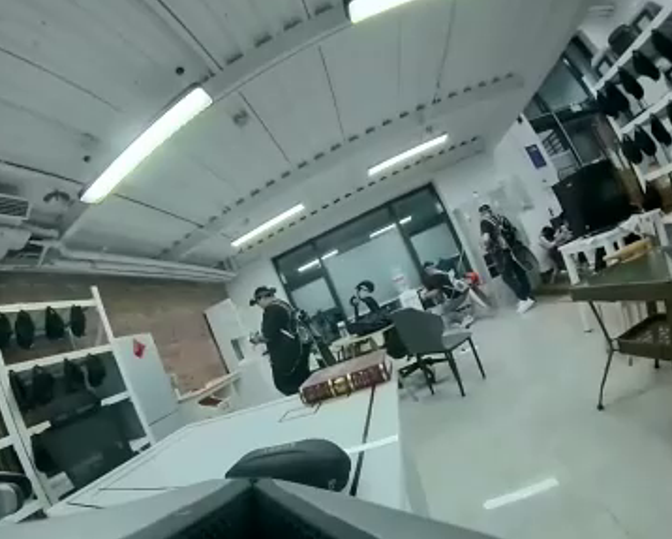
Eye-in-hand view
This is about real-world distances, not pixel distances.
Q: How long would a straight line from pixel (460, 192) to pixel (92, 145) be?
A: My estimate is 5.09 m.
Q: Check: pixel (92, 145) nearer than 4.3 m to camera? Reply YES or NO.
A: YES
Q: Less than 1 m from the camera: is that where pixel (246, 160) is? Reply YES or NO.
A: NO
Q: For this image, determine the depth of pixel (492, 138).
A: Estimated at 4.96 m.
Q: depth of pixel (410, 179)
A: 5.03 m.
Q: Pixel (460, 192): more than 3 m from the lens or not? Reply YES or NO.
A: YES
